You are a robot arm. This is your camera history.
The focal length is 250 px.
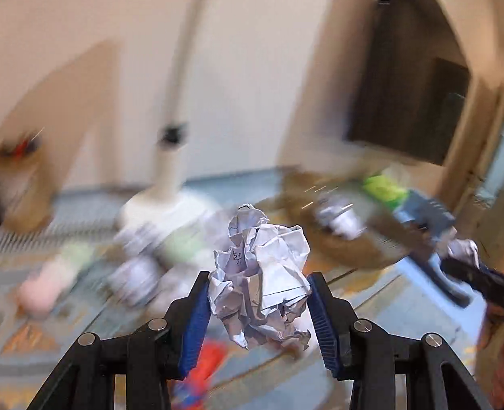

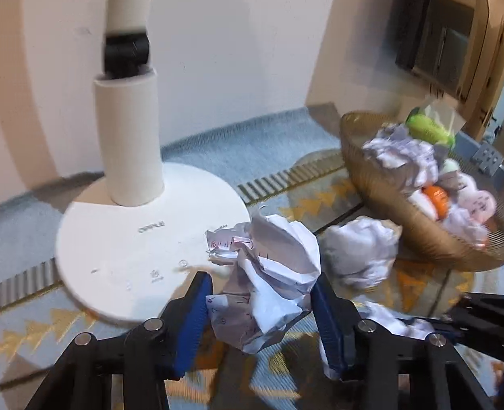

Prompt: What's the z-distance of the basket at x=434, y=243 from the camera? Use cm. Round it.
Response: Somewhere near 15 cm.

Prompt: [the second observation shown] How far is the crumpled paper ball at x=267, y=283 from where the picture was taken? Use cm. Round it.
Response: The crumpled paper ball at x=267, y=283 sits about 11 cm away.

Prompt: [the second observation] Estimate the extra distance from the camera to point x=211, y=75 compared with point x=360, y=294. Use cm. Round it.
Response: About 7 cm further away.

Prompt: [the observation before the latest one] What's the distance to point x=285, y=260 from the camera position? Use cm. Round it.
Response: Approximately 11 cm.

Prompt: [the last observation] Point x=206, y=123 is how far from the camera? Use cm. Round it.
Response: The depth is 28 cm.

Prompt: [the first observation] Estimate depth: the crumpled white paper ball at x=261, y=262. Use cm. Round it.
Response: Somewhere near 10 cm.

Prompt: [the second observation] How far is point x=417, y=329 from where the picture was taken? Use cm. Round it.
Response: The camera is 10 cm from point x=417, y=329.

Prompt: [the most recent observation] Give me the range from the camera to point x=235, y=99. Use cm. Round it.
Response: The camera is 28 cm from point x=235, y=99.

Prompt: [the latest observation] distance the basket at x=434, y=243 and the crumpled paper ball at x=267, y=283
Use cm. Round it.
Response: approx 14 cm

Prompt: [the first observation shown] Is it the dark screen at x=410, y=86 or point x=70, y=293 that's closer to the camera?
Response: Closer: point x=70, y=293

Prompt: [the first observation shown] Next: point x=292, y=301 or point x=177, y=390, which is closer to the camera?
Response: Point x=292, y=301 is closest.

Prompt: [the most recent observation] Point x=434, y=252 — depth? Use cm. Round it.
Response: It's roughly 16 cm from the lens.

